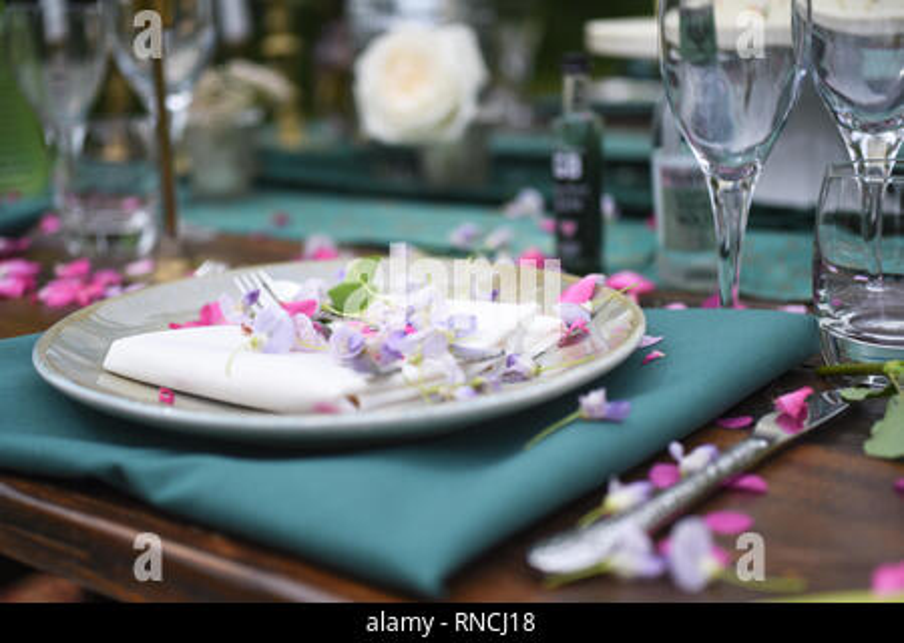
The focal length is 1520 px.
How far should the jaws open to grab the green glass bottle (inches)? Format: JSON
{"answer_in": 1.1}
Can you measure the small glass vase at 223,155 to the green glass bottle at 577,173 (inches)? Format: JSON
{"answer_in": 17.2}
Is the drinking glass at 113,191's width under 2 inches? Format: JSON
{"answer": false}
